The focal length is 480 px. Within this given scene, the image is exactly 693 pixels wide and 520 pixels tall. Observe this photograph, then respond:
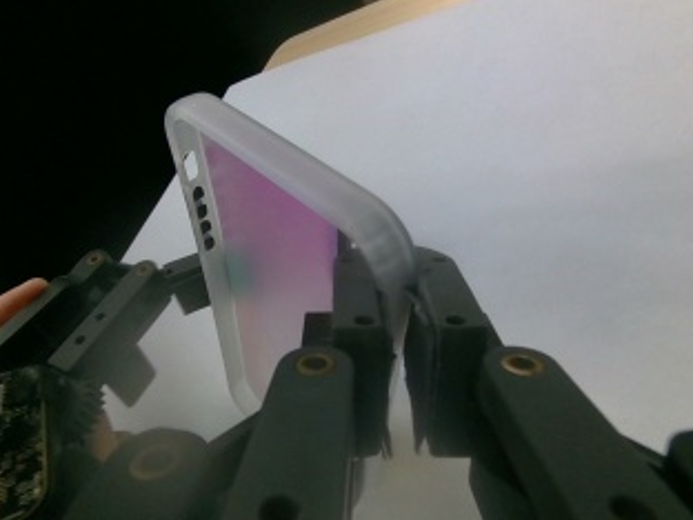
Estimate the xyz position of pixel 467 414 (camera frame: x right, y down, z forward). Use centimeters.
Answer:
(1.9, 2.5, 7.7)

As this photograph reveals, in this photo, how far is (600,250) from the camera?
19.4cm

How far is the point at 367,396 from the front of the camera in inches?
3.06

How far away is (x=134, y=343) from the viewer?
17.7cm

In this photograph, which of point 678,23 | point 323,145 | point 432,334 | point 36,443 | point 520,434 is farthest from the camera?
point 323,145

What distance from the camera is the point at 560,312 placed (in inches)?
7.48

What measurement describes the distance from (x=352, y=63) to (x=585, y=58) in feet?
0.681

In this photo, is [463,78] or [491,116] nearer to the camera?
[491,116]

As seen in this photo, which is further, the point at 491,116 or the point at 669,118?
the point at 491,116

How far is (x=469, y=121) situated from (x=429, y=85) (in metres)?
0.059

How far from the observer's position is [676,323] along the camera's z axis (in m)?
0.164

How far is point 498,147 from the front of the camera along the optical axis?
0.257 metres

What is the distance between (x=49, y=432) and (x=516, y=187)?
212mm

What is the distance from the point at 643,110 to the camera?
21.6cm

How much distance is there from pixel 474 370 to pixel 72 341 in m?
0.142

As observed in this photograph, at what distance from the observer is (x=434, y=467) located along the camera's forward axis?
7.36 inches

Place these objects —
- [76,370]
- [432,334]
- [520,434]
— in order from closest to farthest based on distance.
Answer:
[520,434] < [432,334] < [76,370]

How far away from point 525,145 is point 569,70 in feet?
0.170

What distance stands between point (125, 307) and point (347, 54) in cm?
33.1

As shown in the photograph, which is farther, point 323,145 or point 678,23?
point 323,145

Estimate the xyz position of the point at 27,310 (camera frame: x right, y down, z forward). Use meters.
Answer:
(-0.115, 0.018, 0.172)

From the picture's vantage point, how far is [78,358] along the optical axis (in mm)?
157

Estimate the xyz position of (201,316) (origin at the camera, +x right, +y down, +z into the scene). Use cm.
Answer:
(-10.4, 4.0, 34.4)
